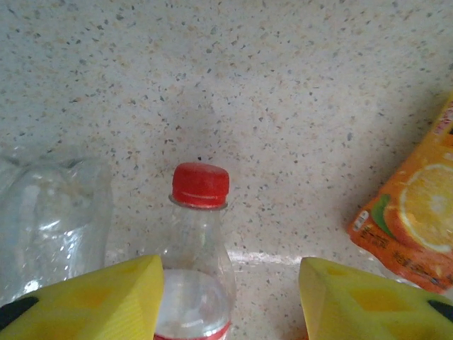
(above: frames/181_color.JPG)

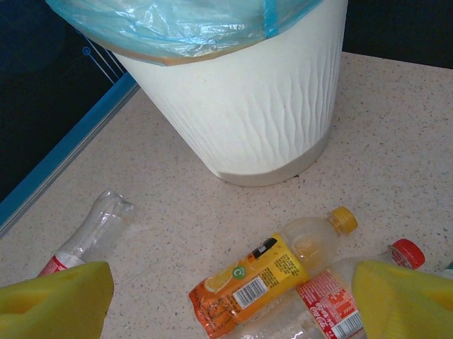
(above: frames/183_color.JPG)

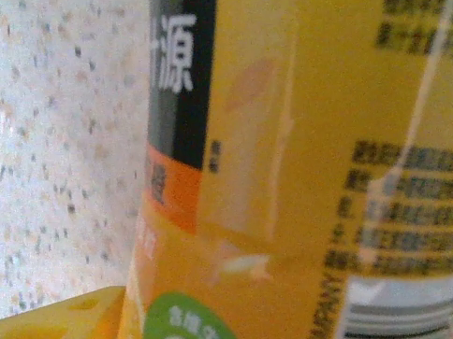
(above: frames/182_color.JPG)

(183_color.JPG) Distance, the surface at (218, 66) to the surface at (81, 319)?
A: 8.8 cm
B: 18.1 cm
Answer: B
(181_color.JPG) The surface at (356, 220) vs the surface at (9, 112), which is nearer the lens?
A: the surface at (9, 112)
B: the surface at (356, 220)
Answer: A
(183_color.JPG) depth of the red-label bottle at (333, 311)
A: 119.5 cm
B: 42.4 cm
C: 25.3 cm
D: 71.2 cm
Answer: C
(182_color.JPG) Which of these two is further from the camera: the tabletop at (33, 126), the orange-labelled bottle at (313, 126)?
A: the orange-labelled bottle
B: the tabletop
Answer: B
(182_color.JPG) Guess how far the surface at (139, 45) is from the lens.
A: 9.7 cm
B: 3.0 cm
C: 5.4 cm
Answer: A
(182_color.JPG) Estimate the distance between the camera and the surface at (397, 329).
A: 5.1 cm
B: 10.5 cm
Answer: A
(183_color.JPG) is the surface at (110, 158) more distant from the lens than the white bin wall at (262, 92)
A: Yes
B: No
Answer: A
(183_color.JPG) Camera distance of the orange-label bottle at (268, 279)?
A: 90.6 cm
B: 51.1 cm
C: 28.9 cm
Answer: C
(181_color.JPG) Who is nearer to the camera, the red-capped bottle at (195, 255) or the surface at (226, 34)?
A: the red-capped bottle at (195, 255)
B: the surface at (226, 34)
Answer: B
